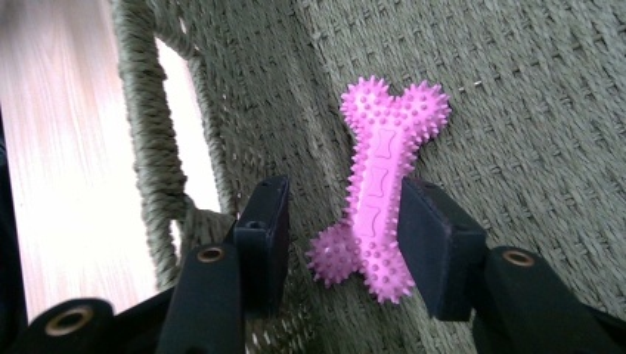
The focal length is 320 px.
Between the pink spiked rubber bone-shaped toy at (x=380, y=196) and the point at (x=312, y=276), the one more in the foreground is the pink spiked rubber bone-shaped toy at (x=380, y=196).
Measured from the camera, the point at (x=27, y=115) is 29.4 cm away.
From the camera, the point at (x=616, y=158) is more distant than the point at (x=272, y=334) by 4.4 cm.
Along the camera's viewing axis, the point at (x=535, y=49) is 18.0 cm out.
